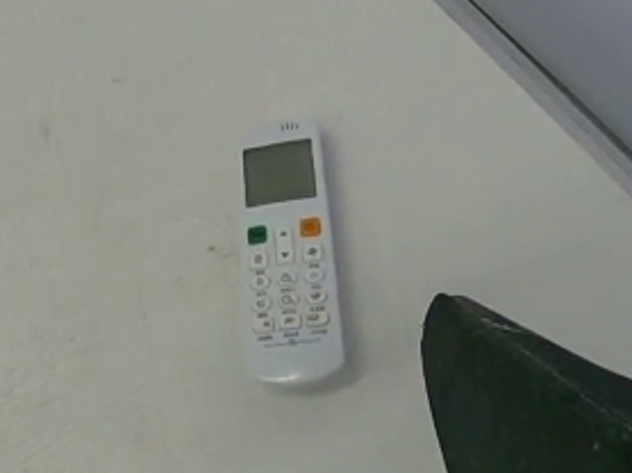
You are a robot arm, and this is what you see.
I'd like the distance from the camera to the spot at 605,376. -> around 112 mm
How far is the spot at 428,7 beyond the spot at 219,330 as seen from the camera? -> around 76 mm
Would you say the spot at 273,205 sits under 300 mm away from the camera? Reply YES or NO. -> NO
How far off is the white remote @ 285,253 from the spot at 605,376? -> around 328 mm
Compute the depth of the white remote @ 285,253 in camera coordinates. -> around 436 mm
Give the depth of the spot at 26,399 relative to the camera. -> around 434 mm
How far back from the lens is the spot at 610,30? -> around 469 mm
What's the depth of the spot at 614,96 in this frame? -> around 496 mm
